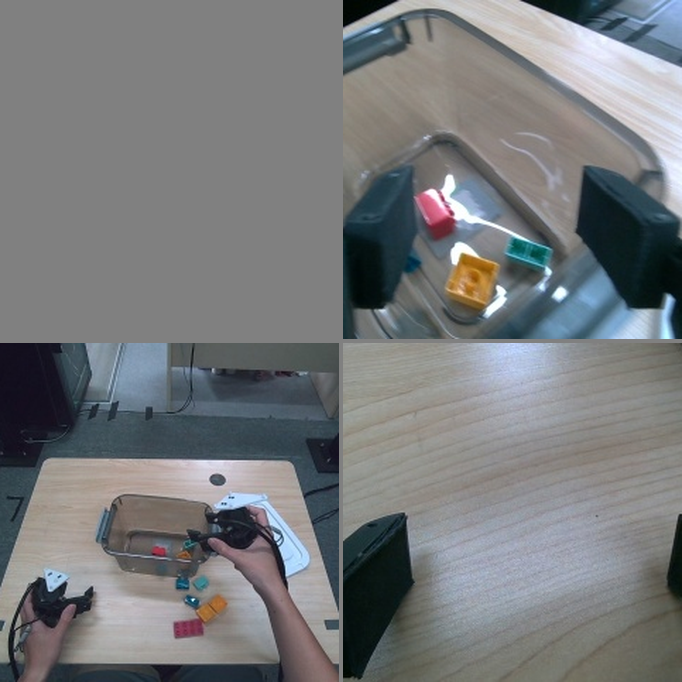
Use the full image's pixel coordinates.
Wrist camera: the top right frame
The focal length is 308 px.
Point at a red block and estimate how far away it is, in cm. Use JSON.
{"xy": [435, 212], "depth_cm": 25.0}
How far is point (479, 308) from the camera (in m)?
0.23
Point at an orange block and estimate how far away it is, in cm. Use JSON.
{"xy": [474, 280], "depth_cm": 23.1}
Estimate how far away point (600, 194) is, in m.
0.09
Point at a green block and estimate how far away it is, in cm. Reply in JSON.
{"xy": [528, 252], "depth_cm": 24.1}
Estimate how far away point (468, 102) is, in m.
0.29
